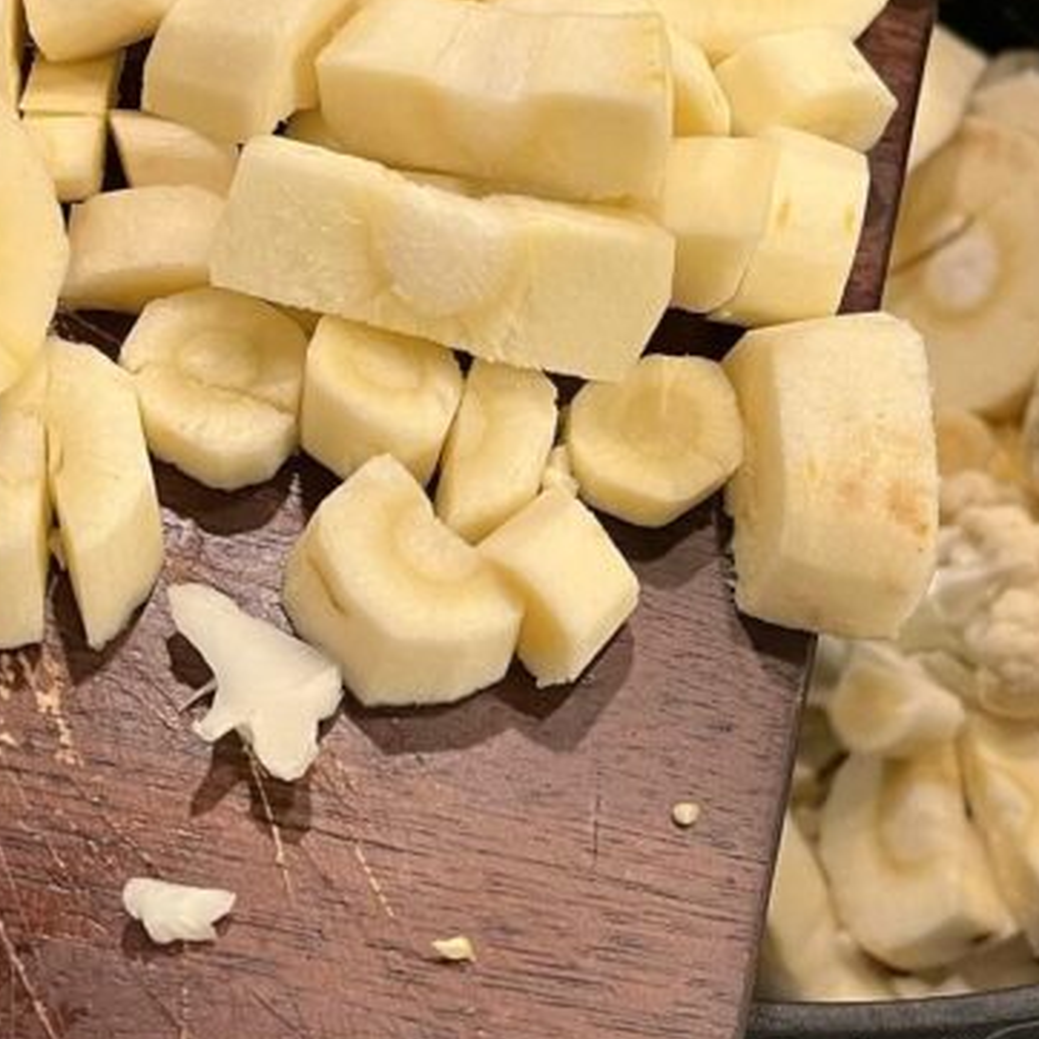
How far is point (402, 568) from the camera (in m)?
0.34
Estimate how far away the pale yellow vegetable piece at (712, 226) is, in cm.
36.0
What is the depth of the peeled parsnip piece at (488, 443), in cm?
35.4
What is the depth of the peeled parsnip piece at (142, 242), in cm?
36.0
